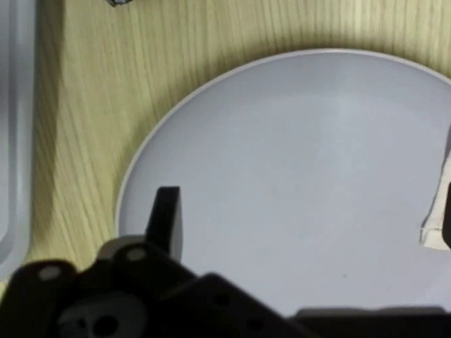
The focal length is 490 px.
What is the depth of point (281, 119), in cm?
29.9
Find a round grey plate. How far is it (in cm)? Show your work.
Position in the image: (301, 146)
Opposite edges: (122, 183), (437, 181)
Size in pixels = √((437 − 122)² + (183 − 181)²) = 315 px
True size ≈ 20.1 cm
Distance from the camera = focal length × true size ÷ size in pixels = 490 × 20.1 ÷ 315 = 31.3 cm
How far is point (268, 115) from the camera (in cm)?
29.7
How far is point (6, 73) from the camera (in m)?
0.29
